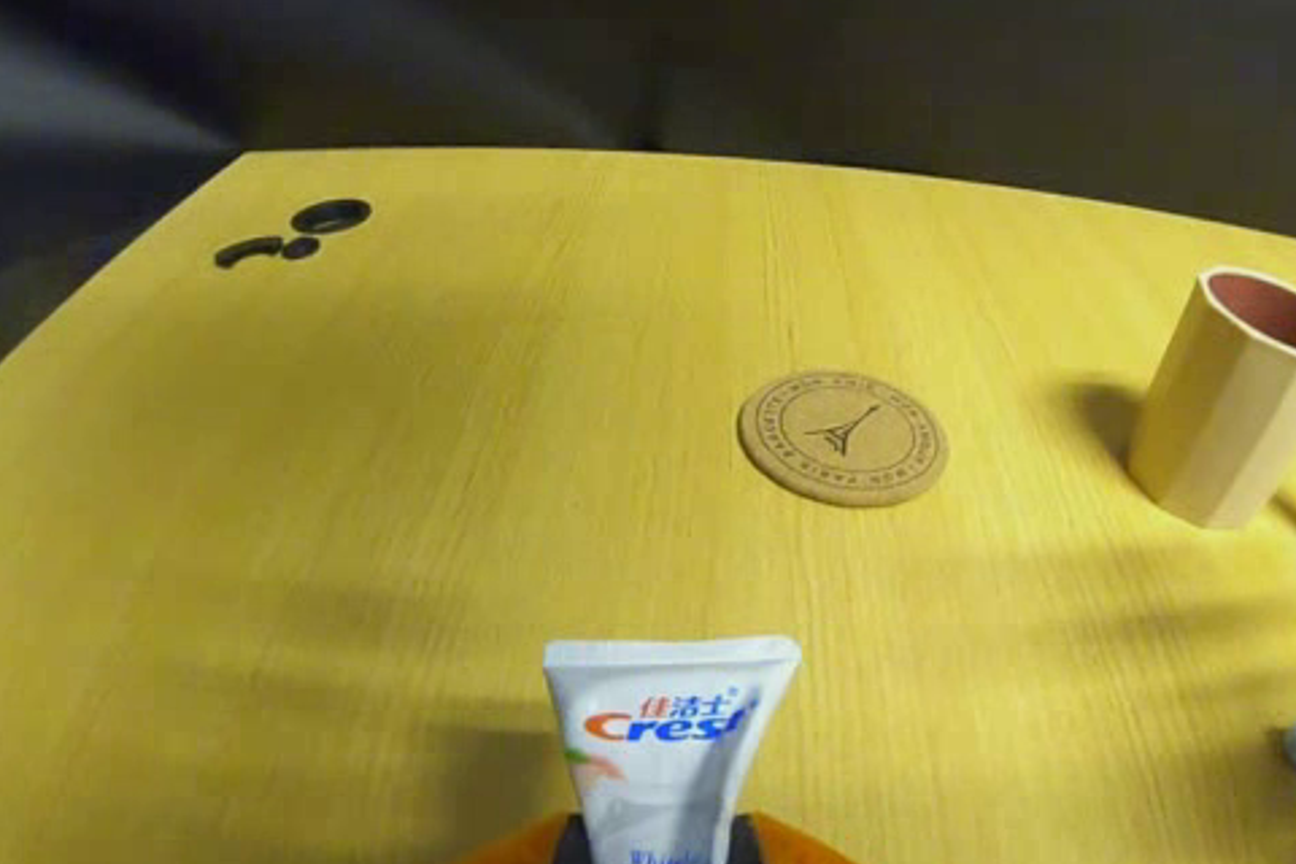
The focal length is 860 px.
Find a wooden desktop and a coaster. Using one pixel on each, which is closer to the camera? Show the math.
Wooden desktop: at (241, 592), depth: about 27.5 cm
Coaster: at (843, 436), depth: about 36.8 cm
Compare the depths: 27.5 < 36.8
Closer to the camera: wooden desktop
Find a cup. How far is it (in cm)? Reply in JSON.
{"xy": [1240, 398], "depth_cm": 29.5}
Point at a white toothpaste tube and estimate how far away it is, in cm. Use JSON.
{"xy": [668, 730], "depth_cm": 13.5}
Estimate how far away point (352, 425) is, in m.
0.352
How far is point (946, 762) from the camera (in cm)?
24.3
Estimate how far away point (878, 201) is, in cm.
57.5
